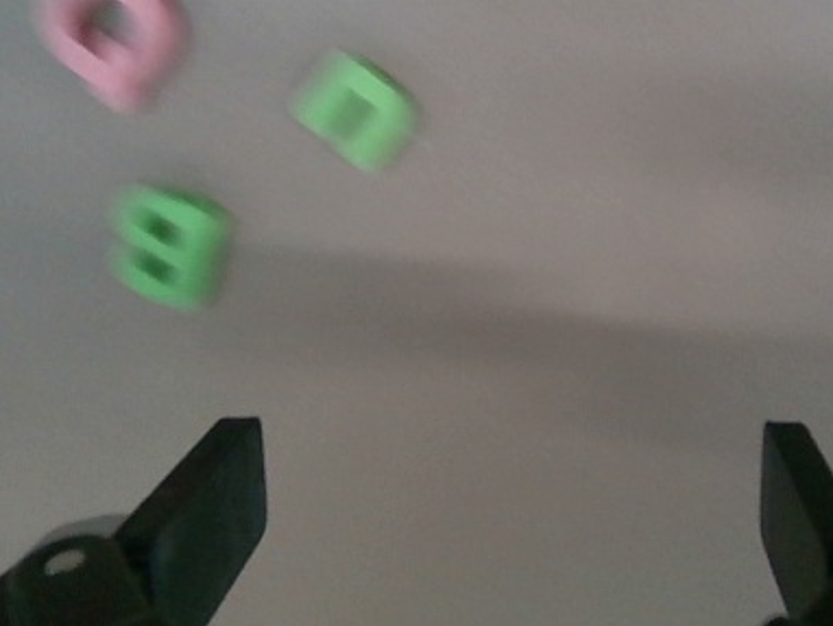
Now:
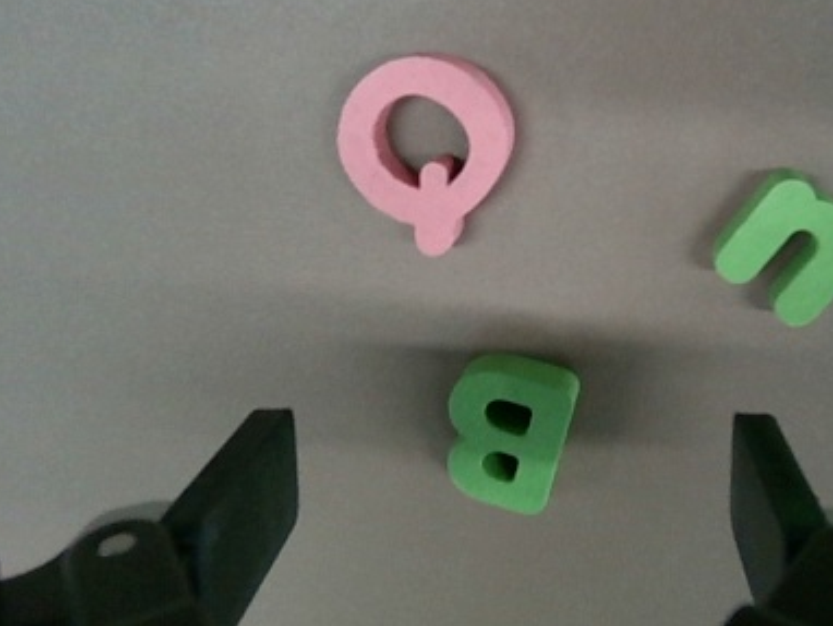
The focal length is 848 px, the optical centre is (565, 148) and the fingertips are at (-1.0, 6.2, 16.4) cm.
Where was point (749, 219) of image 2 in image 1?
[324, 87]
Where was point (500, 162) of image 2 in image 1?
[163, 48]
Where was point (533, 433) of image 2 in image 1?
[186, 247]
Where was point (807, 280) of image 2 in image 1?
[371, 137]
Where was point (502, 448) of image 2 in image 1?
[158, 254]
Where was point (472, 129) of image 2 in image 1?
[144, 23]
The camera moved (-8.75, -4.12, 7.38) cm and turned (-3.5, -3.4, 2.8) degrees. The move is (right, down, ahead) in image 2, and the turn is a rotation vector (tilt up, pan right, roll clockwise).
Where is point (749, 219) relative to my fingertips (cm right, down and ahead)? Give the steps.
In image 1: (324, 87)
Lens distortion: small
Corrected for the turn = (324, 87) rotated by (3.5, 3.4, -2.8) degrees = (372, 47)
Disparity in x = 372 - 749 = -377 px
Pixels from centre = 372 - 565 = -193 px
Depth = (focal length * move right - pixels from centre * move ahead) / disparity = (848 * (-8.75) - (-193) * 7.38) / (-377) = (-7420 - (-1424.34)) / (-377) = -5995.66 / (-377) = 15.9 cm
Right of the camera = (x - centre x) * depth / focal length = (749 - 565) * 15.9 / 848 = 3.4 cm
Down from the camera = (y - centre y) * depth / focal length = (219 - 148) * 15.9 / 848 = 1.3 cm
From the fingertips = (right, down, depth) - fingertips = (3.4, 1.3, 15.9) - (-1.0, 6.2, 16.4) = (4.4, -4.9, -0.5) cm
Between the fingers? no
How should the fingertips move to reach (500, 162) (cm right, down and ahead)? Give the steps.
In image 1: (163, 48)
Lens distortion: small
Corrected for the turn = (163, 48) rotated by (3.5, 3.4, -2.8) degrees = (214, 17)
Disparity in x = 214 - 500 = -286 px
Pixels from centre = 214 - 565 = -351 px
Depth = (focal length * move right - pixels from centre * move ahead) / disparity = (848 * (-8.75) - (-351) * 7.38) / (-286) = (-7420 - (-2590.38)) / (-286) = -4829.62 / (-286) = 16.9 cm
Right of the camera = (x - centre x) * depth / focal length = (500 - 565) * 16.9 / 848 = -1.3 cm
Down from the camera = (y - centre y) * depth / focal length = (162 - 148) * 16.9 / 848 = 0.3 cm
From the fingertips = (right, down, depth) - fingertips = (-1.3, 0.3, 16.9) - (-1.0, 6.2, 16.4) = (-0.3, -5.9, 0.5) cm
Between the fingers? no
